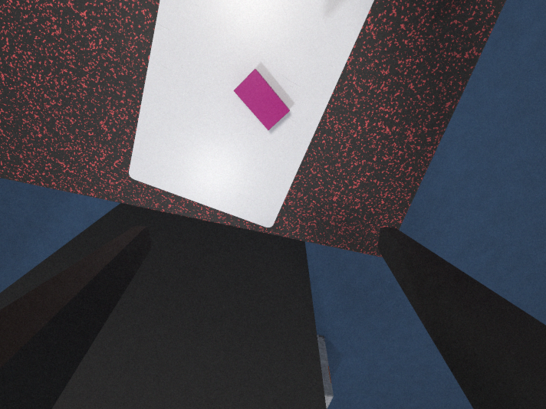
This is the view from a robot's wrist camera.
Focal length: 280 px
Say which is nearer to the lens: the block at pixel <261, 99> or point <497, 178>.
The block at pixel <261, 99>.
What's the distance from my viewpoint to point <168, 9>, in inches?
Approximately 11.3 in.
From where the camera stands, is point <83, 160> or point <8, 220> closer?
Point <83, 160>.
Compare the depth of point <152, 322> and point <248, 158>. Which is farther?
Point <152, 322>.
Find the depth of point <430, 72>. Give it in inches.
Approximately 11.9 in.
